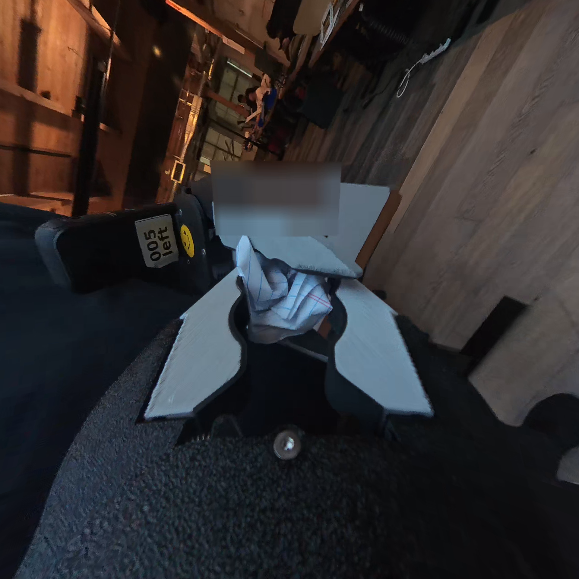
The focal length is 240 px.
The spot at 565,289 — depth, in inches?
The depth is 29.6 inches.

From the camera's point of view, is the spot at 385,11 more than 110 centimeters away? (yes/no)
Yes.

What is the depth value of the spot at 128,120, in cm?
Approximately 472.0 centimeters.

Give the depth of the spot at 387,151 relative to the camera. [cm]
I'd estimate 188.7 centimeters.

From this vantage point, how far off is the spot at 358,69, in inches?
116.3 inches from the camera.

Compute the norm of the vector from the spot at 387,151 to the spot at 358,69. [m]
Looks like 1.925 meters.

